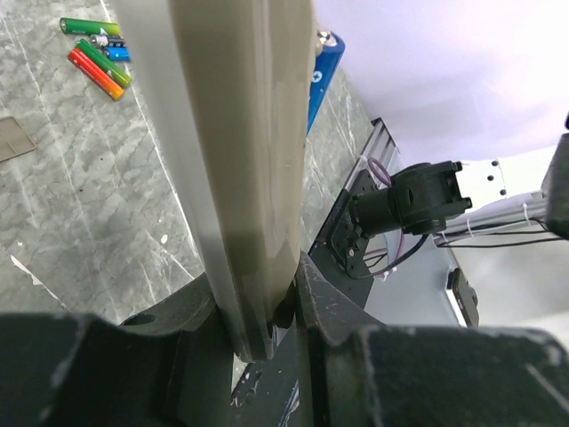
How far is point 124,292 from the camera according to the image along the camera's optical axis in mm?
248

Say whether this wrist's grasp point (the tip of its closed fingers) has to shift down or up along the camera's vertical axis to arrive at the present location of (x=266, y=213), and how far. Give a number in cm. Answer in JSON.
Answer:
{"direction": "up", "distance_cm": 1.8}

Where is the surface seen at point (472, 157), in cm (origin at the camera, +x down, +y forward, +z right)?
(-11.6, 69.6, 38.1)

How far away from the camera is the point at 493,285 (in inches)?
36.82

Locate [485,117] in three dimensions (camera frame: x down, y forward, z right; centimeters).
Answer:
(-18.2, 64.1, 37.6)

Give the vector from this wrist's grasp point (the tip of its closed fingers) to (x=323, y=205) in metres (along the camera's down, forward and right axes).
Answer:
(-0.032, 0.326, 0.060)

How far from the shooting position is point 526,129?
0.624m

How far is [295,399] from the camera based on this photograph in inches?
13.44

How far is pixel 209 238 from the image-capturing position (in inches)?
2.42

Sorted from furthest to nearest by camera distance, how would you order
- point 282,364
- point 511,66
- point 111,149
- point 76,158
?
1. point 511,66
2. point 282,364
3. point 111,149
4. point 76,158

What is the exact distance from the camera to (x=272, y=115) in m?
0.047

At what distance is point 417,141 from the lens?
2.372 feet

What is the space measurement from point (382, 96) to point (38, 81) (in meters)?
0.603

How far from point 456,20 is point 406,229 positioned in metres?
0.378

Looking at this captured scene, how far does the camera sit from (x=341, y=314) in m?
0.082

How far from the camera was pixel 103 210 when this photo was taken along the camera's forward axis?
25.1 centimetres

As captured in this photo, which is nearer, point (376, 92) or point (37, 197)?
point (37, 197)

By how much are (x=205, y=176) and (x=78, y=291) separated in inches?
8.72

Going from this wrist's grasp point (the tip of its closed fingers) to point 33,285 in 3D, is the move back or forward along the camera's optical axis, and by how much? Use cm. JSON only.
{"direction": "forward", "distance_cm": 5.9}

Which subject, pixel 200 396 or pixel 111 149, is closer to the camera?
pixel 200 396

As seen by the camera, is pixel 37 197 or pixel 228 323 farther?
pixel 37 197

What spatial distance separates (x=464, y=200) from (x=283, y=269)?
0.393 metres

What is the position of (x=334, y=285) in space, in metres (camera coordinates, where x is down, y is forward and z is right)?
(0.087, 0.439, 0.065)

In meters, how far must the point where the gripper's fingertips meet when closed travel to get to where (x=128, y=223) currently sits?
0.159

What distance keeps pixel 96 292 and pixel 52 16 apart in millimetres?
208

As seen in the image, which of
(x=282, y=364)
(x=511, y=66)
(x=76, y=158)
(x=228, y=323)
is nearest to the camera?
(x=228, y=323)

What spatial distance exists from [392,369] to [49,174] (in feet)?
0.858
